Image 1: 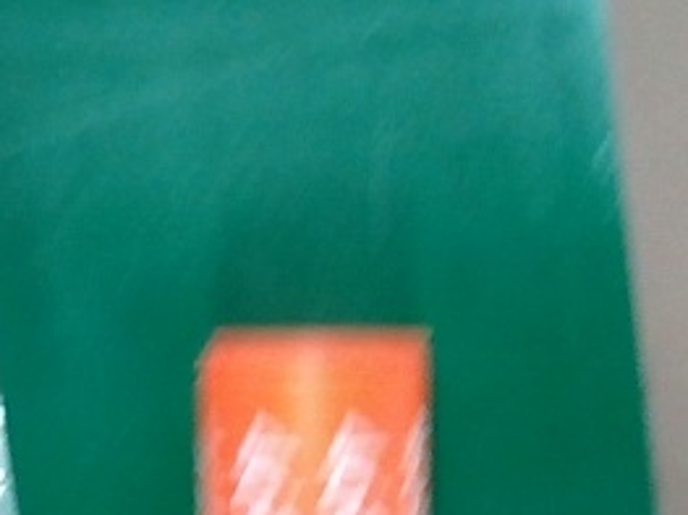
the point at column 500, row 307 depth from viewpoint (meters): 0.232
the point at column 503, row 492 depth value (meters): 0.231
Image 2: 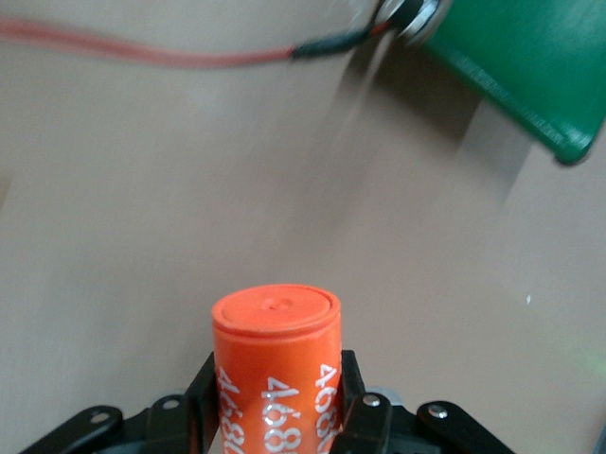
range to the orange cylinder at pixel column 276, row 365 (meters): 0.108
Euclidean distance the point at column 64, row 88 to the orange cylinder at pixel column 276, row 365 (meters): 0.201
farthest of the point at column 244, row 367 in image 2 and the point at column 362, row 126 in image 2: point at column 362, row 126 in image 2
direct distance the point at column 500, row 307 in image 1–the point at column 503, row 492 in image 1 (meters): 0.042
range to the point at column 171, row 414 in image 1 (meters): 0.222
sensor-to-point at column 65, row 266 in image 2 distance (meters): 0.218
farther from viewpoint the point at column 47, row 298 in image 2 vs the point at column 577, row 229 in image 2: point at column 577, row 229 in image 2
